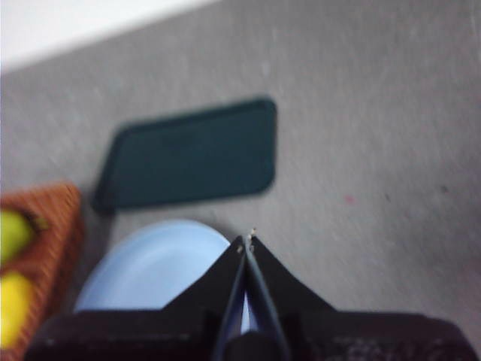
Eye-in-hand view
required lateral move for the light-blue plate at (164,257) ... left
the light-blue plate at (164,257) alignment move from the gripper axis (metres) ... left: 0.098; down: 0.161
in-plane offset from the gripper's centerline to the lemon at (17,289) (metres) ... left: 0.266; down: 0.189
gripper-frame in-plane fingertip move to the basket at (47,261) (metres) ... left: 0.217; down: 0.146
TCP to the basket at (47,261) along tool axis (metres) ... 0.210
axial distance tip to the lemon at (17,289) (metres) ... 0.218
